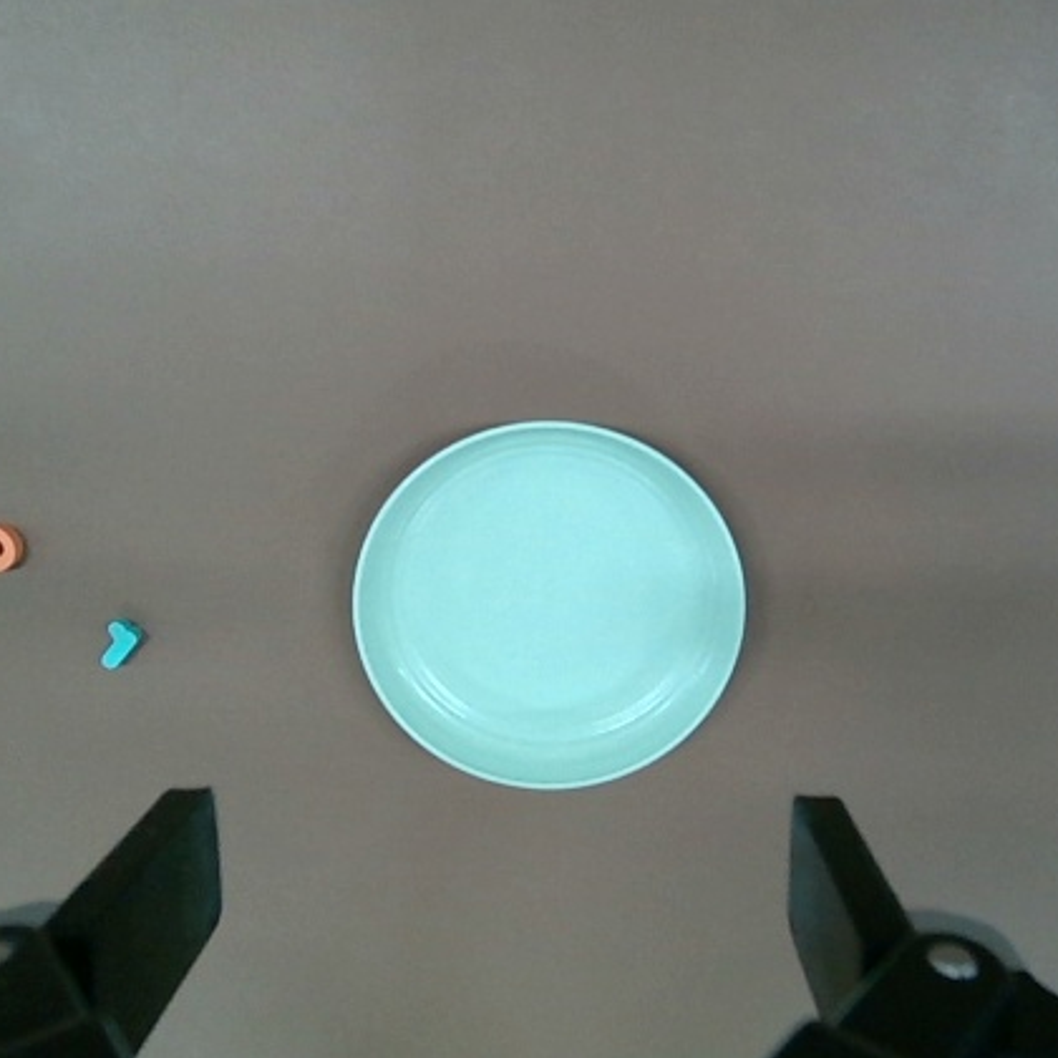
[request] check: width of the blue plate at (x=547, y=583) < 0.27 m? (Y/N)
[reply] Y.
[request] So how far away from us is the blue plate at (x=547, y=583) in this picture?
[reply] Somewhere near 0.513 m.
